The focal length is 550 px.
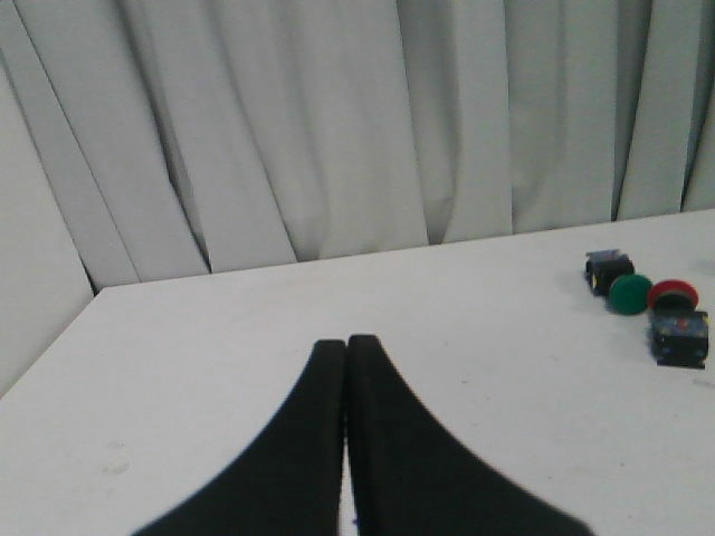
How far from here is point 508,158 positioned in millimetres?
627

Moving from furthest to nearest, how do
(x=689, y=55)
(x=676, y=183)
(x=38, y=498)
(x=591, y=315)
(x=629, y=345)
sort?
(x=676, y=183)
(x=689, y=55)
(x=591, y=315)
(x=629, y=345)
(x=38, y=498)

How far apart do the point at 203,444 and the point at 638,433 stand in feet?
1.026

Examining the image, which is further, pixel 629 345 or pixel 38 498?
pixel 629 345

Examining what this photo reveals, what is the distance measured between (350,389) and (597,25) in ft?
1.873

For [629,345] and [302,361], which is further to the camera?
[302,361]

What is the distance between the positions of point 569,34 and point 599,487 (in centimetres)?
42.9

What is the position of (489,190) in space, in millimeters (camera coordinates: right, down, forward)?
(155, -62, 646)

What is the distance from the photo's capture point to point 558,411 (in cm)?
40.0

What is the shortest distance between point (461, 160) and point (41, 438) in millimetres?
491

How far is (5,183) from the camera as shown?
58.1 cm

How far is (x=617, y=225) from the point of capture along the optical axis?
0.661 metres

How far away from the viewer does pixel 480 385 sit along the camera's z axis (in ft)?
1.436

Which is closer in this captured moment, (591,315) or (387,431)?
(387,431)

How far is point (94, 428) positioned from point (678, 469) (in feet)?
1.438

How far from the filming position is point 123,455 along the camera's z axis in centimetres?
42.9

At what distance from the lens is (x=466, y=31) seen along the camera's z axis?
0.558 metres

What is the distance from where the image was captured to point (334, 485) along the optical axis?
71mm

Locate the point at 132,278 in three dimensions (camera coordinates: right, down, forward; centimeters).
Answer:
(-29.2, 4.6, 71.2)

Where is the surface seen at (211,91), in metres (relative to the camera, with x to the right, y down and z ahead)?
(-0.158, -0.164, 0.594)

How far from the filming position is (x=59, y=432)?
18.35 inches

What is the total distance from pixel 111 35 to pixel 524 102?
0.445 meters

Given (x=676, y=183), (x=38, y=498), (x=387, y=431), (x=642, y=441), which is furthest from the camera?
(x=676, y=183)
